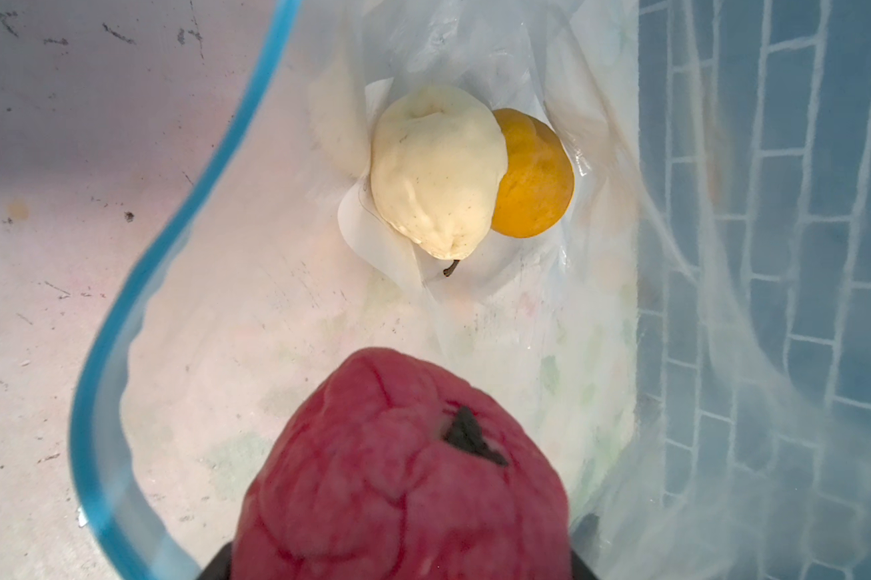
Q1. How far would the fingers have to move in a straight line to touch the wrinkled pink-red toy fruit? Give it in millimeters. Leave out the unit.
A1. 35

